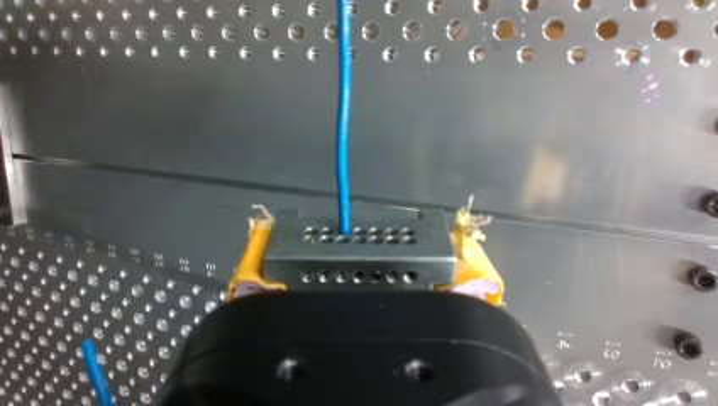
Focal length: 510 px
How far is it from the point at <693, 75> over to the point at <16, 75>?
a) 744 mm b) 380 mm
b
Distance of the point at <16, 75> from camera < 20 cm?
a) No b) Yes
a
